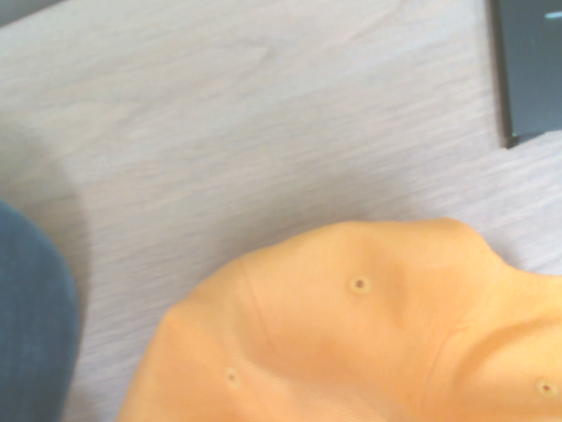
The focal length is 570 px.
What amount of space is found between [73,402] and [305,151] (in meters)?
0.151

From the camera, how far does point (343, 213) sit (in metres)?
0.249

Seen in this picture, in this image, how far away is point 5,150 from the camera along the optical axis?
24.4 cm

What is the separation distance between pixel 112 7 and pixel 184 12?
1.19 inches

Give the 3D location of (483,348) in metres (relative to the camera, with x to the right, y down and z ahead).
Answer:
(0.075, 0.051, 0.213)

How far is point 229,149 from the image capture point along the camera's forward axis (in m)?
0.246

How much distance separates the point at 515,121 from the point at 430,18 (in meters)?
0.057

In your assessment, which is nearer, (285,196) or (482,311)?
(482,311)

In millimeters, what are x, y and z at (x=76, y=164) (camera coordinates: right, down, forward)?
(-88, -20, 246)

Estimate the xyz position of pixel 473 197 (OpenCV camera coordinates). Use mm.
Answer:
(84, -6, 250)

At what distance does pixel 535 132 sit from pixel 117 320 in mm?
197

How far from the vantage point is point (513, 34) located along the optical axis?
24.1 cm

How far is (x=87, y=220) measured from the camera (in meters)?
0.248

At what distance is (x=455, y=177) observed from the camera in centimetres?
24.9

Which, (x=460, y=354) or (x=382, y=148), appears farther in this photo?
(x=382, y=148)

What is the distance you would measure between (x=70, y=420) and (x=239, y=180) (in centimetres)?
13.1

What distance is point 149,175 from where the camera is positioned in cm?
24.6

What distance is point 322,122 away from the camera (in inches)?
9.67

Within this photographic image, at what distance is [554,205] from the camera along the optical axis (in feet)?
0.822
